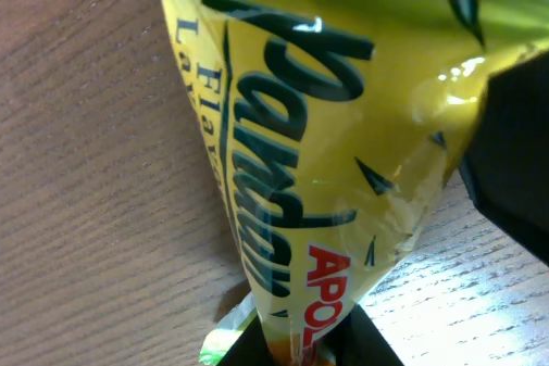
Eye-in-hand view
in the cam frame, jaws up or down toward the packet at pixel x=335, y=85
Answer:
Move the hand up.
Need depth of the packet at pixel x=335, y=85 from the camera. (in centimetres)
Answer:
It's about 5.2 cm away.
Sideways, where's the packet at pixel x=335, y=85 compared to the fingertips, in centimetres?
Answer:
0.5 cm right or so.
